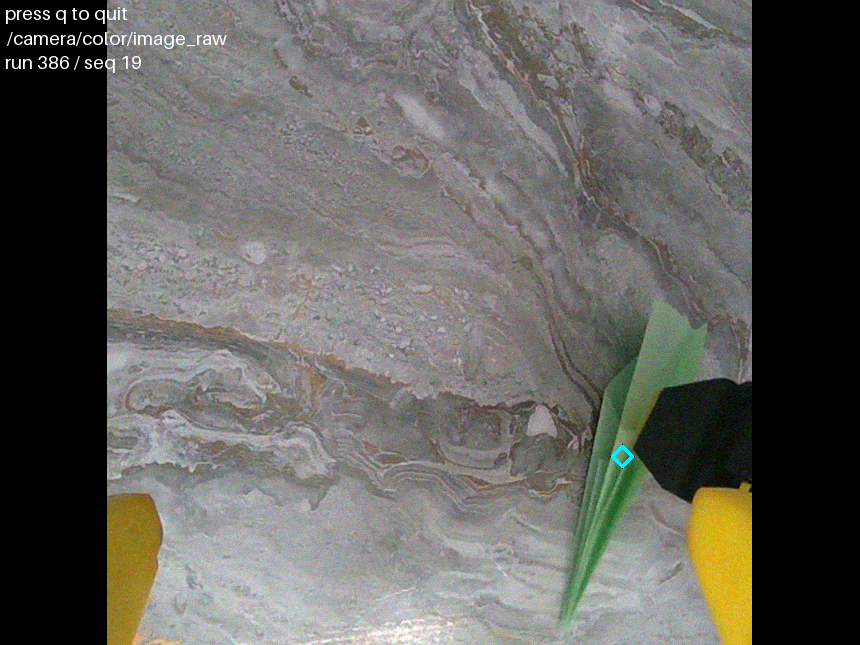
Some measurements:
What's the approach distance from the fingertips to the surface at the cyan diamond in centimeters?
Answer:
17.6
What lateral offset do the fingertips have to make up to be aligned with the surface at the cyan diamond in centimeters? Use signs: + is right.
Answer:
+11.9
